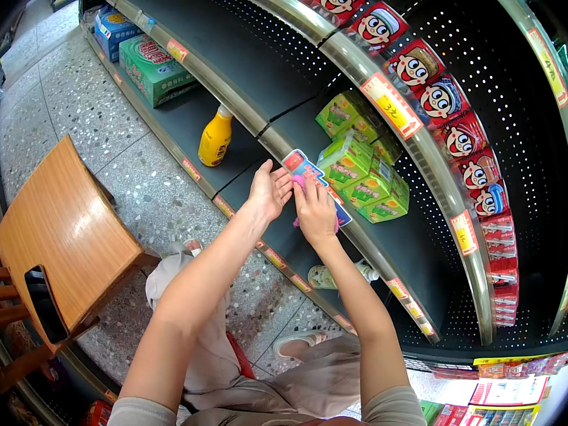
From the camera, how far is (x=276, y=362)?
79.4 centimetres

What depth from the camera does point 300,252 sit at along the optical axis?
804 mm

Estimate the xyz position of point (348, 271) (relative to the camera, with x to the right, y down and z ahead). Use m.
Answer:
(0.126, 0.113, 0.404)

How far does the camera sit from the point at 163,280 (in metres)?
0.30

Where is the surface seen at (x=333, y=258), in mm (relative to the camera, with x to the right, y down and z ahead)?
(99, 90, 419)

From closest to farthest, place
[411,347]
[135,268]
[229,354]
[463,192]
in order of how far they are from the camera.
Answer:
[463,192]
[229,354]
[135,268]
[411,347]

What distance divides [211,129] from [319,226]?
16.08 inches

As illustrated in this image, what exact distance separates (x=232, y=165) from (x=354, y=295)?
1.919 feet

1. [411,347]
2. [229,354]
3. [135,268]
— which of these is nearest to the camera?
[229,354]

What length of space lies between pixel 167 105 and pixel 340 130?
2.249 ft

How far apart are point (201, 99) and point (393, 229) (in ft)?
2.75

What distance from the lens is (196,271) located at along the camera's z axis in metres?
0.27

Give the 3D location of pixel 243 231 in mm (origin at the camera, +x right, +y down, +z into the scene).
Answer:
(-62, 28, 326)

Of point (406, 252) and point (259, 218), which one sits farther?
point (406, 252)

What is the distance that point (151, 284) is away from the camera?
31.1 centimetres

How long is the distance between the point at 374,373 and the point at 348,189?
352mm

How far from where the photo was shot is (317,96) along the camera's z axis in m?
0.55

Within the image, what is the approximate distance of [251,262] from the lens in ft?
2.83

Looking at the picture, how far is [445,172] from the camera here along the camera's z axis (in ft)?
0.84

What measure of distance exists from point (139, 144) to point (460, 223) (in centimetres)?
109.1

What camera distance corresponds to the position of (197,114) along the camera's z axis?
0.75 metres

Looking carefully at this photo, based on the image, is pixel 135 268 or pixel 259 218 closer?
pixel 259 218

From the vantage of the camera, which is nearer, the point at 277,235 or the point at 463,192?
the point at 463,192
